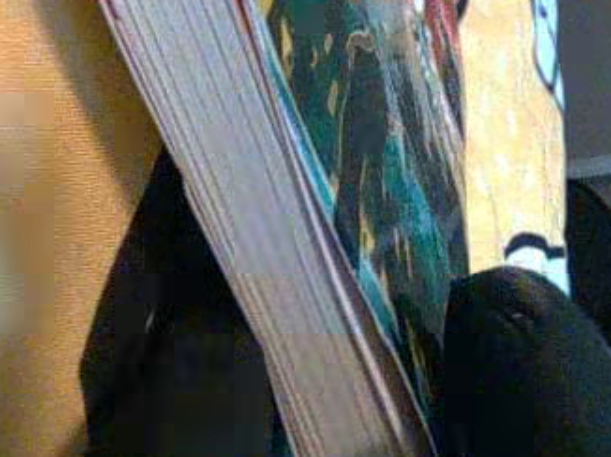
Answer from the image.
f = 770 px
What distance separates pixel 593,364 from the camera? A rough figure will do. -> 72 millimeters
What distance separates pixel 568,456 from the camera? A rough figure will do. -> 64 millimeters
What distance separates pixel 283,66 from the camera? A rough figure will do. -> 73 millimeters
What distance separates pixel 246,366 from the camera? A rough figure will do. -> 74 millimeters
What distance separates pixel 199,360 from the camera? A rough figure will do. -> 74 millimeters
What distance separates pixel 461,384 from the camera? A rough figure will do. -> 85 millimeters
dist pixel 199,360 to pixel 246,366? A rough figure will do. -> 5 millimeters
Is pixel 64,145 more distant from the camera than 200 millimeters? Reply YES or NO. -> NO
